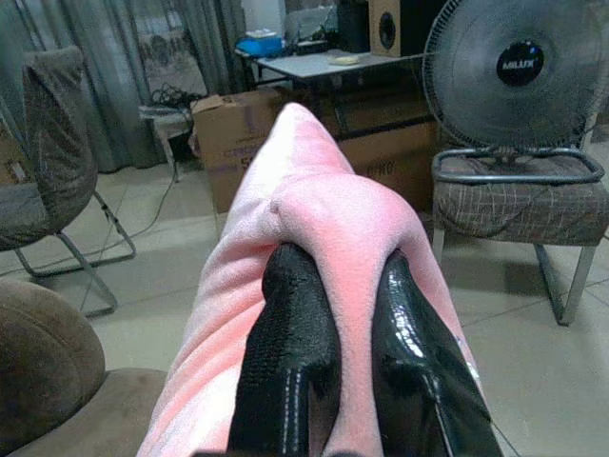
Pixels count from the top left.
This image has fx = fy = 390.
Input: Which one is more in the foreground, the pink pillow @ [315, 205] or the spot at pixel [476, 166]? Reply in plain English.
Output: Looking at the pink pillow @ [315, 205] and the spot at pixel [476, 166], the camera sits closer to the pink pillow @ [315, 205].
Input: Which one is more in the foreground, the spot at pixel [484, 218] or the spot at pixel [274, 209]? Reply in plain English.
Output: Looking at the spot at pixel [484, 218] and the spot at pixel [274, 209], the camera sits closer to the spot at pixel [274, 209].
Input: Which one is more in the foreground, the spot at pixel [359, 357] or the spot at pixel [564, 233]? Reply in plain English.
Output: Looking at the spot at pixel [359, 357] and the spot at pixel [564, 233], the camera sits closer to the spot at pixel [359, 357].
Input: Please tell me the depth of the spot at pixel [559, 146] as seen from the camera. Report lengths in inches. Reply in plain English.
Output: From the lens, the spot at pixel [559, 146] is about 44.9 in away.
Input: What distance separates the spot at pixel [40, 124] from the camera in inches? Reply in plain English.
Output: The spot at pixel [40, 124] is at a depth of 43.2 in.
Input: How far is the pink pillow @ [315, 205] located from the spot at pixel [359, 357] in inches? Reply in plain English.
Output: A string stretched from the pink pillow @ [315, 205] to the spot at pixel [359, 357] would measure 1.2 in.
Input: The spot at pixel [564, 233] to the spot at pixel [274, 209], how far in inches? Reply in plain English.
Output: In the real scene, the spot at pixel [564, 233] and the spot at pixel [274, 209] are separated by 41.3 in, point to point.
